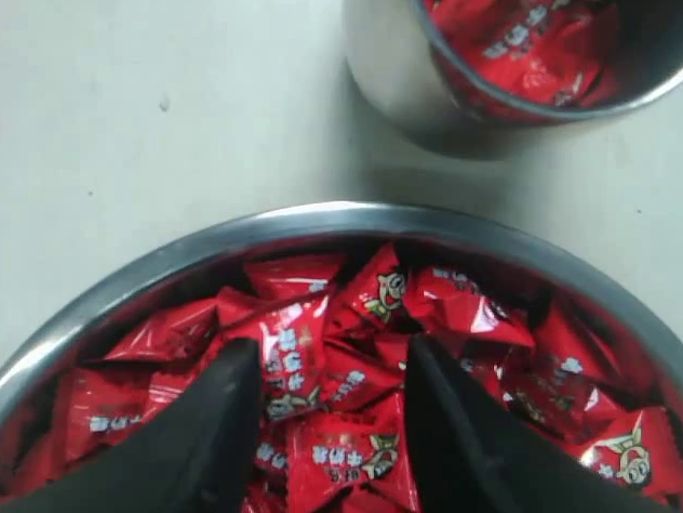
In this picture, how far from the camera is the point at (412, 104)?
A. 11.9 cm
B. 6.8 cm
A
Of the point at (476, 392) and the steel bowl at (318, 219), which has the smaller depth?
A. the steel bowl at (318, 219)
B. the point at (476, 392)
B
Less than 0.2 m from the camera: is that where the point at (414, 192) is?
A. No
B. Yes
B
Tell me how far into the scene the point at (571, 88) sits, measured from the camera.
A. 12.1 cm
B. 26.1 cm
A
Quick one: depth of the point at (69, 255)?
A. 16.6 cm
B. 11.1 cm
A
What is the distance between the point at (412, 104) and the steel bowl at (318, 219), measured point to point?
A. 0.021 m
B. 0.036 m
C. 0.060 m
B
